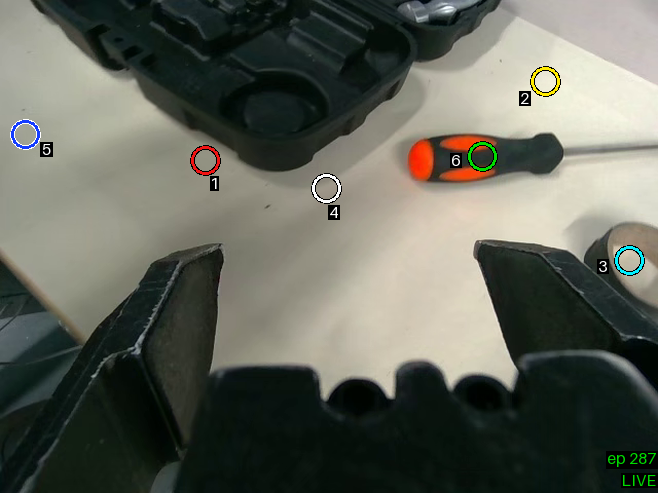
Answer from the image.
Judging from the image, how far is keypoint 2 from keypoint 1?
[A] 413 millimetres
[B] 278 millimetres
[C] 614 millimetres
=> B
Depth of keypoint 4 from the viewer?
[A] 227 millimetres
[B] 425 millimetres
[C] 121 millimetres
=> A
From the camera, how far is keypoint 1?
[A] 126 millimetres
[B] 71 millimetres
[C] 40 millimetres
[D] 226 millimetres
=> D
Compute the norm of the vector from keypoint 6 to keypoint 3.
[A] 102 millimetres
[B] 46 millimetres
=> A
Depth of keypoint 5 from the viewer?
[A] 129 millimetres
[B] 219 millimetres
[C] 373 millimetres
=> B
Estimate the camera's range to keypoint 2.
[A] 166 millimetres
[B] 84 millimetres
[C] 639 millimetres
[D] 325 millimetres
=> D
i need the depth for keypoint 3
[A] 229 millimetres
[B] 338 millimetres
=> A
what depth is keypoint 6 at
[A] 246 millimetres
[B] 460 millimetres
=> A
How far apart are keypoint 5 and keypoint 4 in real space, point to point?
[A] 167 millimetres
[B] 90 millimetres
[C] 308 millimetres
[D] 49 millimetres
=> A
